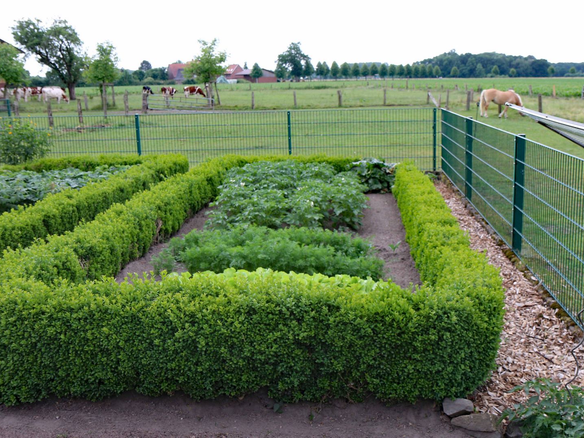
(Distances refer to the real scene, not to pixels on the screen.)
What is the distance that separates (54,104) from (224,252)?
39.5 meters

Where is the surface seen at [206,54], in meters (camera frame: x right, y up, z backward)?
(-5.30, 10.15, -34.21)

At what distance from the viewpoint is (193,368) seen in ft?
14.1

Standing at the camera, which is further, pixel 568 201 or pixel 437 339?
pixel 568 201

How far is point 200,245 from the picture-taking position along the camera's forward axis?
7276mm

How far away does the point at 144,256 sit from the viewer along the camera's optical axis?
26.4ft

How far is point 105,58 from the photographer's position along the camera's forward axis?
3125 cm

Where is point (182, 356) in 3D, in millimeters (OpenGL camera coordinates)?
(-851, -1068, -4297)

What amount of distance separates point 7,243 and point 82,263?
1.42 meters

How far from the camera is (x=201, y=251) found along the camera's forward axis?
661cm

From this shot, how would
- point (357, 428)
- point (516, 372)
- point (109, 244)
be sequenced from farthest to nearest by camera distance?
point (109, 244)
point (516, 372)
point (357, 428)

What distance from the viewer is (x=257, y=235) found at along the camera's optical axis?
7.21m

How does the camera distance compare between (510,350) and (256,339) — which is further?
(510,350)

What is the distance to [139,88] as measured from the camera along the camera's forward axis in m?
58.4

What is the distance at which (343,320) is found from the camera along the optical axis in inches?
165

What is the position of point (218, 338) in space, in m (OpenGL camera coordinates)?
(-0.57, -0.92, -4.28)

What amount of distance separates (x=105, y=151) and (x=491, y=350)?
15.1m

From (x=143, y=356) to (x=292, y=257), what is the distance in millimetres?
2435

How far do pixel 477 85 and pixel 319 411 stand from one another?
160 feet

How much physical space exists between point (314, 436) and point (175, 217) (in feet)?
18.5

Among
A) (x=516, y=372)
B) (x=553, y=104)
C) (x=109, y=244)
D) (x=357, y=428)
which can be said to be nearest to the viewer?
(x=357, y=428)

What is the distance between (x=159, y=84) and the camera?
244ft

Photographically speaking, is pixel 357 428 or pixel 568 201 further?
pixel 568 201
